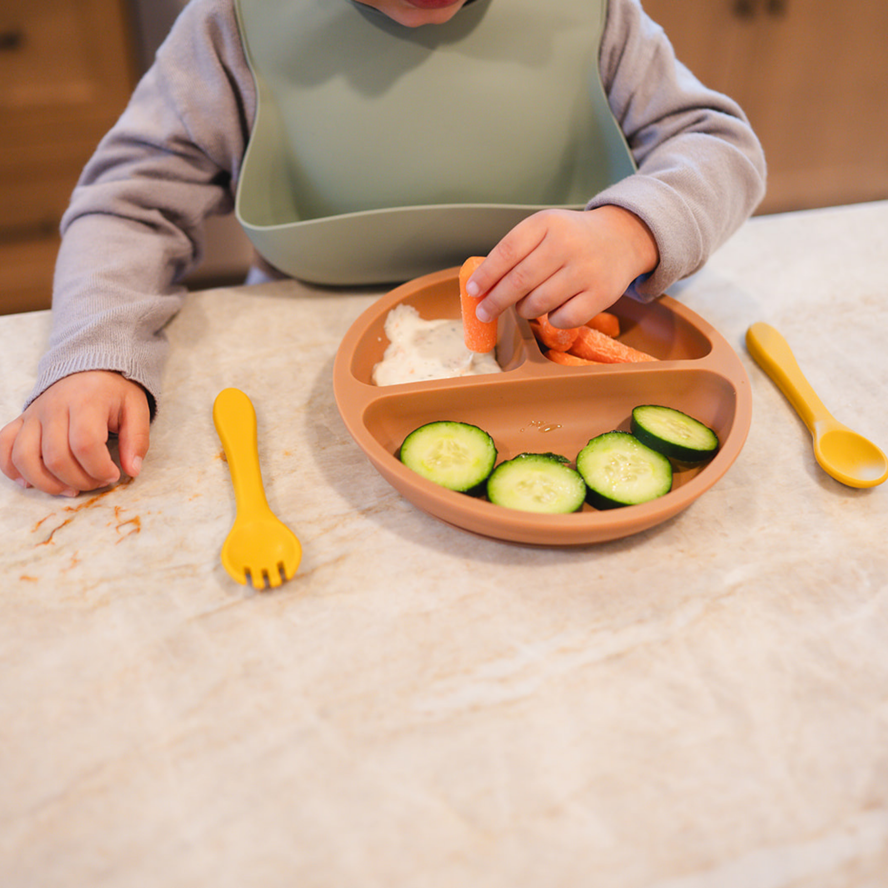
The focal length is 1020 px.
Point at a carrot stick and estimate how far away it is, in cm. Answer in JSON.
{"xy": [470, 320], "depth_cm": 50.8}
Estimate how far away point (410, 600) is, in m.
0.431
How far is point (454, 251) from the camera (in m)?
0.588
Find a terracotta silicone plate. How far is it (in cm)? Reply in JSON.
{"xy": [546, 407], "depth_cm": 50.4}
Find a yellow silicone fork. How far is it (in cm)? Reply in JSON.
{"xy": [254, 512], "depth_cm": 45.6}
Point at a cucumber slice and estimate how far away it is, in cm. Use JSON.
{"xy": [536, 485], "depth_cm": 44.8}
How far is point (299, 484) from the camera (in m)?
0.482
